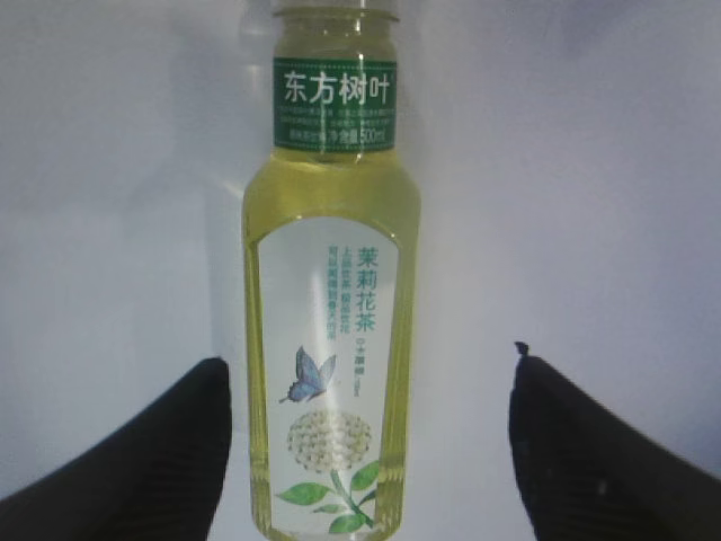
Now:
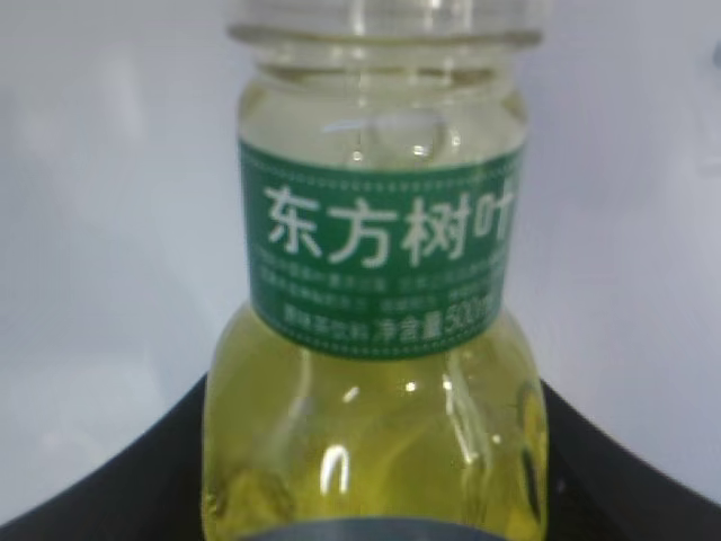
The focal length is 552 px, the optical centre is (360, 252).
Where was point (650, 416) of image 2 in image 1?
[684, 298]
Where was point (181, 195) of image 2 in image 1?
[229, 167]
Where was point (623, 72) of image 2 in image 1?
out of view
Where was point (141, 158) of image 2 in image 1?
[184, 138]
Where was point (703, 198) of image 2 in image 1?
out of view
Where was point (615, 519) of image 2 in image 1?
on the gripper
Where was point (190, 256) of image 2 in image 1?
hidden
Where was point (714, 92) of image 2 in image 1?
out of view
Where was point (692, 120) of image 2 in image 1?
out of view
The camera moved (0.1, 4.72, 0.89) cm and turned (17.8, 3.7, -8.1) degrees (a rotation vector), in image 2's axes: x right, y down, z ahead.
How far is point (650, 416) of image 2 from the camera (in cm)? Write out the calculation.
Same point in image 1: (684, 298)
Lens distortion: small
Without the rotation = (684, 298) rotated by (-17.8, -3.7, 8.1) degrees = (642, 523)
Shift in y = 523 - 416 = 107 px
Pixels from centre = 523 - 252 = 271 px
Depth = (focal length * move down - pixels from centre * move ahead) / shift = (552 * 4.72 - 271 * 0.89) / 107 = (2605.44 - 241.19) / 107 = 2364.25 / 107 = 22.1 cm
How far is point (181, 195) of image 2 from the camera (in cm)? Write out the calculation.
Same point in image 1: (229, 167)
Lens distortion: small
Without the rotation = (229, 167) rotated by (-17.8, -3.7, 8.1) degrees = (193, 319)
Shift in y = 319 - 195 = 124 px
Pixels from centre = 319 - 252 = 67 px
Depth = (focal length * move down - pixels from centre * move ahead) / shift = (552 * 4.72 - 67 * 0.89) / 124 = (2605.44 - 59.63) / 124 = 2545.81 / 124 = 20.5 cm
